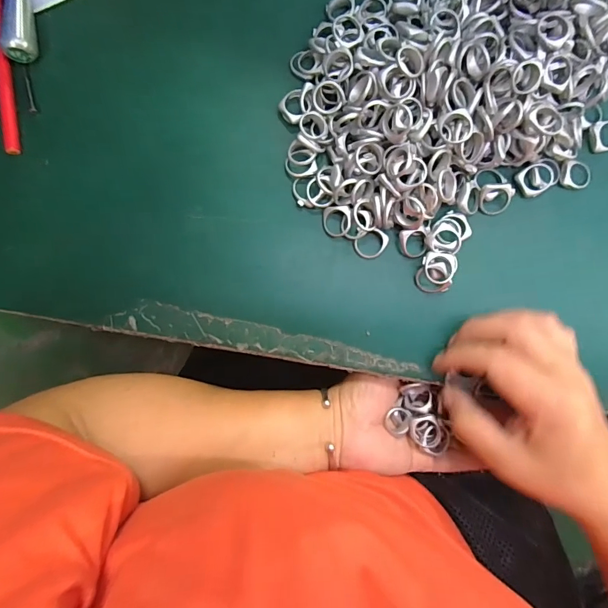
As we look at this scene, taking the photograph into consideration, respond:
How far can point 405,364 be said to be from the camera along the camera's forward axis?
284 mm

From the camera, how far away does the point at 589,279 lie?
29.1 centimetres

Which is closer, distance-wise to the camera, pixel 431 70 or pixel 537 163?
pixel 431 70

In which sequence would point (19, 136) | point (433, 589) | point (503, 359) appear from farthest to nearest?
point (19, 136)
point (503, 359)
point (433, 589)

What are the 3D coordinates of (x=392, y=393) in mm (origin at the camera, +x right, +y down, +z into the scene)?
(65, 66, 304)

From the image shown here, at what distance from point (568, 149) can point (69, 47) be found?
1.192 feet

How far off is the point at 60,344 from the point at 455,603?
3.440ft

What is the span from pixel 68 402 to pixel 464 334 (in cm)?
24.9

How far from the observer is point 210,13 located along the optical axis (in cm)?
27.8

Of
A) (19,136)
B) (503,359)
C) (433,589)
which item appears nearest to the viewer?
(433,589)

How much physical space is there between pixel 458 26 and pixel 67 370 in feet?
3.537

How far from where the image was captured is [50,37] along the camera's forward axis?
0.270 metres

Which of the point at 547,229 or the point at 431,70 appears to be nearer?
the point at 431,70

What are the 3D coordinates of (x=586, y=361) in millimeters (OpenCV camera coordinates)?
(199, 40, 291)

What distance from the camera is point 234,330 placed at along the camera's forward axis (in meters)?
0.280

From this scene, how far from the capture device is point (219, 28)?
27.8 cm

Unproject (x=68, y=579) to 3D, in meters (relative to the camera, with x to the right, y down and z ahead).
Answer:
(-0.084, 0.097, 0.145)

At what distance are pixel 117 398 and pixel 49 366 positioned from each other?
0.928 metres

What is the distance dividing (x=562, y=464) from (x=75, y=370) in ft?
3.456

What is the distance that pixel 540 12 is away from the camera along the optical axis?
0.873 ft

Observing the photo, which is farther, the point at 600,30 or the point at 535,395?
the point at 600,30

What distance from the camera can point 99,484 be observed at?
0.608ft

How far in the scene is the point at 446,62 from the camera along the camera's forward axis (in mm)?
253
